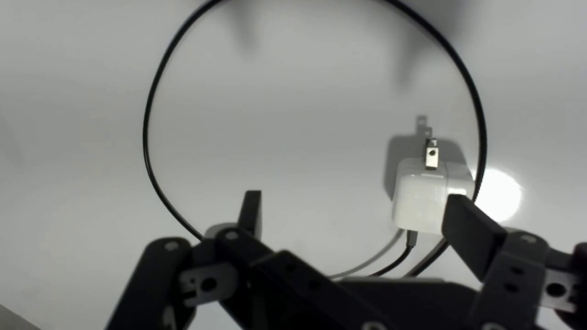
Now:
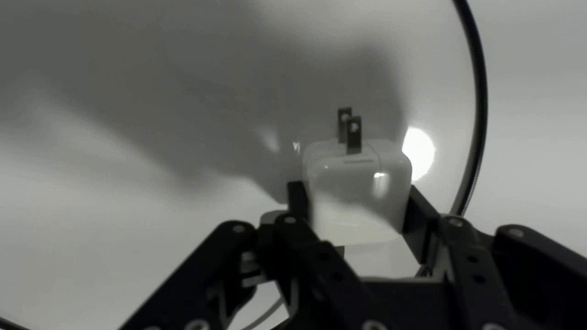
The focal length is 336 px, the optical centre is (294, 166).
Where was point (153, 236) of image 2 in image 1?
[238, 185]
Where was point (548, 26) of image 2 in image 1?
[540, 144]
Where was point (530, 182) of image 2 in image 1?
hidden
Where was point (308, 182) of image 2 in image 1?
moved
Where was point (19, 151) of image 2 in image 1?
[187, 111]
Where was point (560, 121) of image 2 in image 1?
[536, 211]
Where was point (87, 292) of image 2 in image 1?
[190, 202]
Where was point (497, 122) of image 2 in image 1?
[486, 195]
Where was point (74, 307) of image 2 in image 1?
[180, 209]
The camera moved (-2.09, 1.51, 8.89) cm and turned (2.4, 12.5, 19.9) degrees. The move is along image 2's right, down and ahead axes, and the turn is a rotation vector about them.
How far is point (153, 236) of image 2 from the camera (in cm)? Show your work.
Match in image 1: (238, 185)
Lens distortion: small
With the camera's turn undone = (238, 185) rotated by (-2.4, -12.5, -19.9) degrees = (173, 233)
Parallax in x = 173 - 153 = 20 px
Pixels from centre = 173 - 294 = -121 px
Depth = (focal length × move right - pixels from centre × move ahead) / parallax = (336 × (-2.09) - (-121) × 8.89) / 20 = (-702.24 - (-1075.69)) / 20 = 373.45 / 20 = 18.7 cm
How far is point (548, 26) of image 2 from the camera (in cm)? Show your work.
Match in image 1: (540, 144)
Lens distortion: small
With the camera's turn undone = (540, 144) rotated by (-2.4, -12.5, -19.9) degrees = (425, 99)
Parallax in x = 425 - 548 = -123 px
Pixels from centre = 425 - 294 = 131 px
Depth = (focal length × move right - pixels from centre × move ahead) / parallax = (336 × (-2.09) - 131 × 8.89) / (-123) = (-702.24 - 1164.59) / (-123) = -1866.83 / (-123) = 15.2 cm
